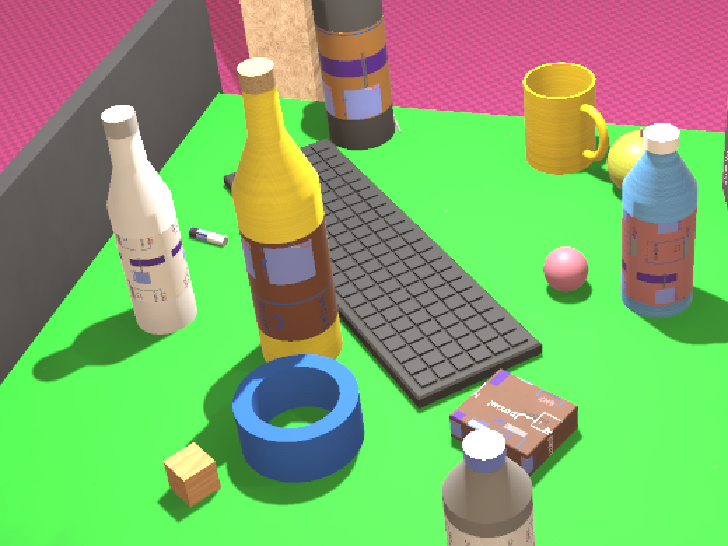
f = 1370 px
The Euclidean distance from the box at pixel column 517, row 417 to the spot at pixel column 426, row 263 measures 25 cm.
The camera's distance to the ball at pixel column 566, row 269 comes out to 129 cm.
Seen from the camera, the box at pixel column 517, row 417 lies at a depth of 115 cm.
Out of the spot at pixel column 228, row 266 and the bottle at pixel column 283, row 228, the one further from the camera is the spot at pixel column 228, row 266.
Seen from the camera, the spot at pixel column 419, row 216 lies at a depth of 144 cm.
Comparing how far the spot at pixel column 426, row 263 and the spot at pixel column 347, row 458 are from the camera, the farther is the spot at pixel column 426, row 263.
